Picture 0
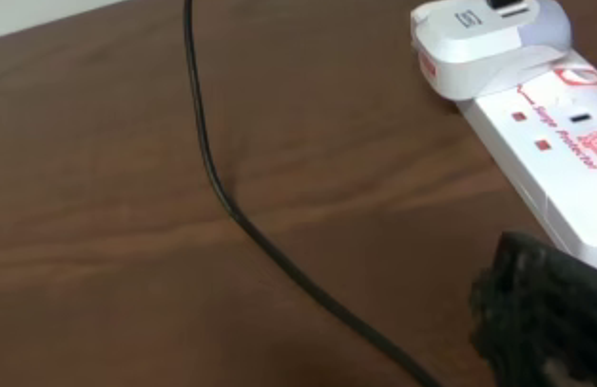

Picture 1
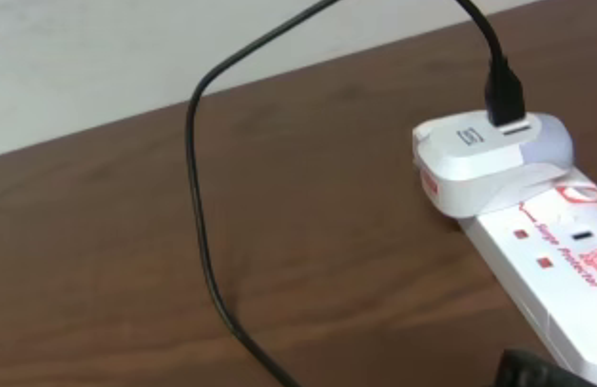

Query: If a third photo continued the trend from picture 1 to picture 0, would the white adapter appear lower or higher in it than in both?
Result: higher
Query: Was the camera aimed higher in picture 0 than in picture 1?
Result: no
